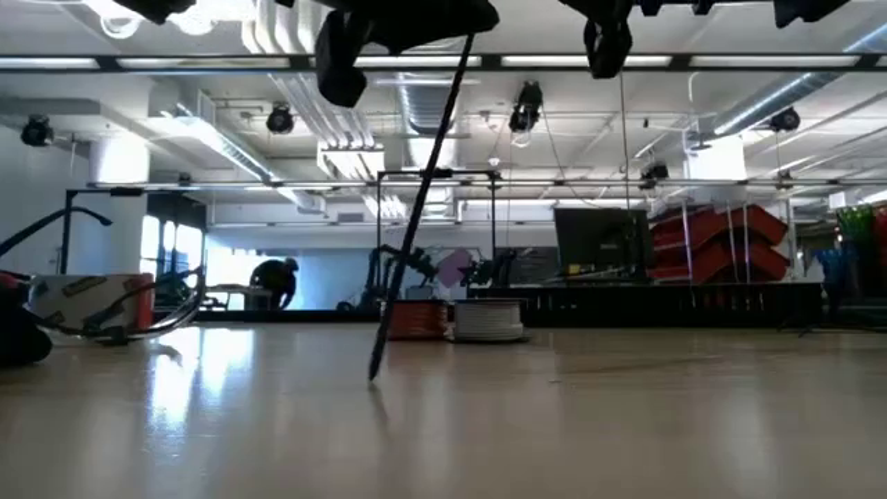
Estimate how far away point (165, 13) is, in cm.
26.6
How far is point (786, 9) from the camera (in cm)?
35.1
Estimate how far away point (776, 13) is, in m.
0.361
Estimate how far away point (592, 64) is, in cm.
42.4
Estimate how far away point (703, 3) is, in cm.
35.2
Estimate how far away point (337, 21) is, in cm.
31.4
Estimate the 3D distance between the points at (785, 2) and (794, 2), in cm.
1.1
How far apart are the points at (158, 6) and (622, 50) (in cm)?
34.5
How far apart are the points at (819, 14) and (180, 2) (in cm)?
48.7
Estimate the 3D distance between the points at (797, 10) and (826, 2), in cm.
4.8
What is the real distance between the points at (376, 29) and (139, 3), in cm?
13.3
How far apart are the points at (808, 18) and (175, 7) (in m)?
0.488
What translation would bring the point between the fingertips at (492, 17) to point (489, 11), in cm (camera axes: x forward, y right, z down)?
-1.4, -0.3, 0.3
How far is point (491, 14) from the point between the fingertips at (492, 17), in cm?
1.5
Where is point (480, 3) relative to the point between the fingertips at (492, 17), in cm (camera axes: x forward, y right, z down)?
-2.3, -1.1, 0.3
